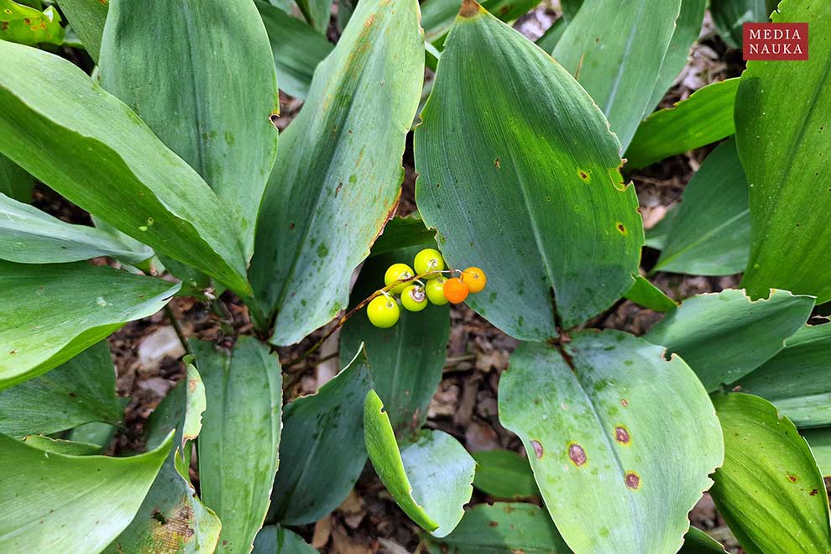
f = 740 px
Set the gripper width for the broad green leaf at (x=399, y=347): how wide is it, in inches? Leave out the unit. 1.8
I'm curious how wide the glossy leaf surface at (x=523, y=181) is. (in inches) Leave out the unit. 2.8
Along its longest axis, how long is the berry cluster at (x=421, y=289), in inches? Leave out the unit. 1.6
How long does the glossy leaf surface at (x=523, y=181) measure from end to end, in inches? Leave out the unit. 4.6
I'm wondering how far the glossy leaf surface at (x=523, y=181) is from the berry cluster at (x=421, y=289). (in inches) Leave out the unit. 2.0
